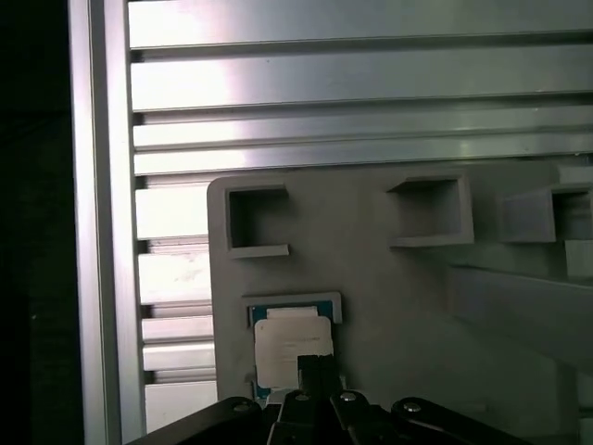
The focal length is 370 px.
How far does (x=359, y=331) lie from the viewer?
8.66 inches

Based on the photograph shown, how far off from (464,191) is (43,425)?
129.1cm

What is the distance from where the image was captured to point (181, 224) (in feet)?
0.745

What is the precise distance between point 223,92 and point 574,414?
11.58 inches

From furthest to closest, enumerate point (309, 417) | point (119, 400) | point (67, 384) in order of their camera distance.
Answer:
point (67, 384) → point (119, 400) → point (309, 417)

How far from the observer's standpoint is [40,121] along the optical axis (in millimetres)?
1045

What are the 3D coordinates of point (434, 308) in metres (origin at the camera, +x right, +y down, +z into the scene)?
(0.084, 0.050, 0.222)

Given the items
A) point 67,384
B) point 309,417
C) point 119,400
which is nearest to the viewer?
point 309,417

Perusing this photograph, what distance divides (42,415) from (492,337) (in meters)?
1.246

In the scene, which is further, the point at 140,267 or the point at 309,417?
the point at 140,267

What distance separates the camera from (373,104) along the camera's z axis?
0.233 meters

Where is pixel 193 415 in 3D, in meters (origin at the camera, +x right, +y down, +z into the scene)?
(-0.028, 0.051, 0.099)

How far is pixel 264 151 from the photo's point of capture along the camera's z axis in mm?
230

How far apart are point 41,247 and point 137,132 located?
1037 mm

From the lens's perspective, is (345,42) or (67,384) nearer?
(345,42)

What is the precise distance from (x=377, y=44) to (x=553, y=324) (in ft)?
0.614

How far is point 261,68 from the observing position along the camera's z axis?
231 millimetres

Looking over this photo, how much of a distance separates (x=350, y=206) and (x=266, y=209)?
0.051 meters

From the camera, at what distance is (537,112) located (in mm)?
234

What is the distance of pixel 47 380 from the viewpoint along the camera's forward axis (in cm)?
102.8

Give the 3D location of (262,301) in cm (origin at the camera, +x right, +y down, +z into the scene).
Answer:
(-1.8, 4.3, 20.8)

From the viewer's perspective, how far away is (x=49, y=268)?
3.421 ft
